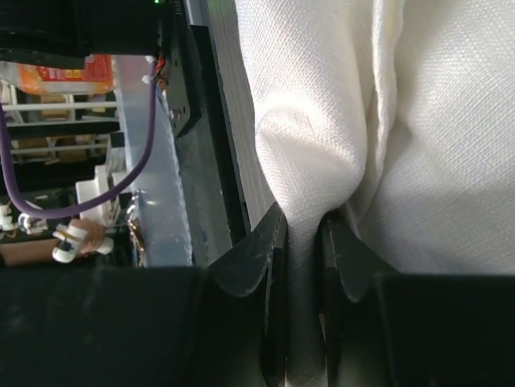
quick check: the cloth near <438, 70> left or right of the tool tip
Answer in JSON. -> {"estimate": "right"}
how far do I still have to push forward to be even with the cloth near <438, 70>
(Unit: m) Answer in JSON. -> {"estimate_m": 0.006}
